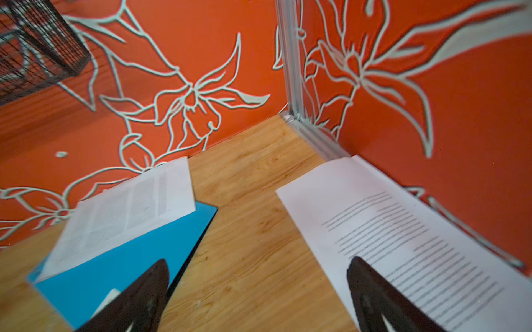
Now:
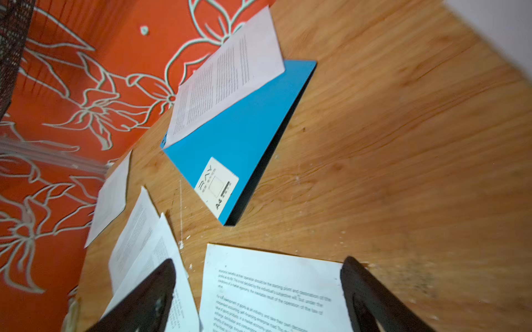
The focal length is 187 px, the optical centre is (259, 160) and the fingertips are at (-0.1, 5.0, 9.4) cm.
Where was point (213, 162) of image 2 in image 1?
[115, 295]
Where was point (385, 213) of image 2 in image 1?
[254, 321]
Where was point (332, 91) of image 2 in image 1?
[225, 230]
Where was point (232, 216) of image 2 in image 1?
out of view
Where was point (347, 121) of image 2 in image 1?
[234, 253]
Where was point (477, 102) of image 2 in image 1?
[289, 246]
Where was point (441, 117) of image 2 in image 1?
[277, 254]
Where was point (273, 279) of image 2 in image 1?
out of view
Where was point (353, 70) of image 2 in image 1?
[238, 218]
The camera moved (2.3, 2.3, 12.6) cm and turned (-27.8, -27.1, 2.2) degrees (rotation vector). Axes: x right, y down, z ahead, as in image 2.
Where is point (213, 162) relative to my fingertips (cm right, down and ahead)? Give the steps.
In image 1: (115, 295)
Lens distortion: small, but non-square pixels can throw off triangulation
Depth: about 29.4 cm
Right of the camera = (x - centre x) * depth / focal length = (213 - 259) * 29.4 / 187 = -7.2 cm
Down from the camera = (y - centre y) * depth / focal length = (162 - 160) * 29.4 / 187 = 0.3 cm
Offset = (right, down, depth) - fingertips = (-7.2, 0.3, 29.4) - (-0.1, 5.0, 9.4) = (-7.1, -4.7, 20.0) cm
Between the fingers? no
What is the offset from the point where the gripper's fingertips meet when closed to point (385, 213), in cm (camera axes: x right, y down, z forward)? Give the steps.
In image 1: (254, 321)
Lens distortion: small
With the camera's turn undone = (254, 321) rotated by (27.8, 27.1, -2.2) degrees = (344, 208)
Parallax in x = 344 - 385 = -41 px
Pixels from centre = 344 - 259 = 85 px
Depth = (focal length * move right - pixels from centre * move ahead) / parallax = (187 * 2.3 - 85 * 12.6) / (-41) = (430.1 - 1071) / (-41) = -640.9 / (-41) = 15.6 cm
Right of the camera: about 10.5 cm
Down from the camera: about 4.1 cm
Offset = (right, down, depth) - fingertips = (10.5, 4.1, 15.6) - (-0.1, 5.0, 9.4) = (10.6, -0.9, 6.2) cm
Between the fingers? no
